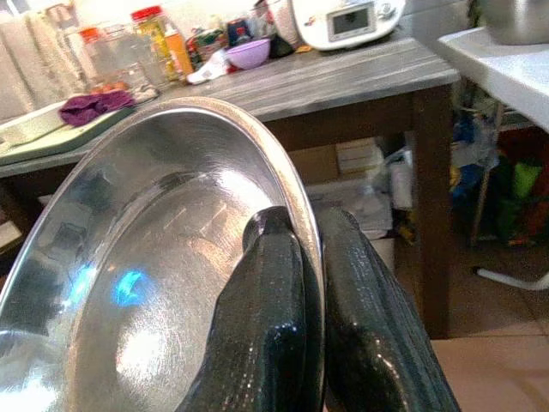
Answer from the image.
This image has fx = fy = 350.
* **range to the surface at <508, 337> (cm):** 86
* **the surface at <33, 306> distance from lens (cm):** 17
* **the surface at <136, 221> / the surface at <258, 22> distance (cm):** 109
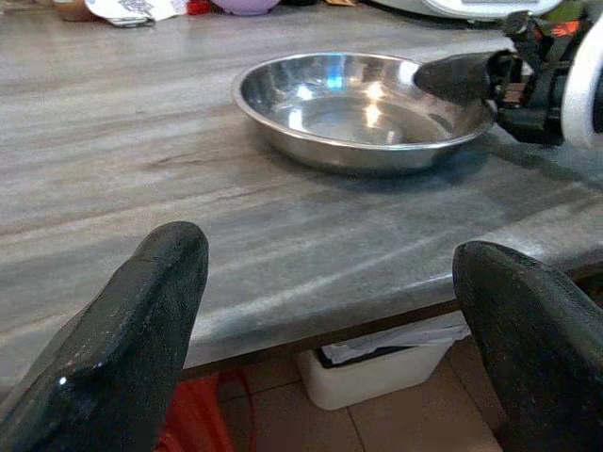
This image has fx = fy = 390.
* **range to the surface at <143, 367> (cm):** 6
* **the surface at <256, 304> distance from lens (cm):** 14
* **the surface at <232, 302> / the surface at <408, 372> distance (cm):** 77
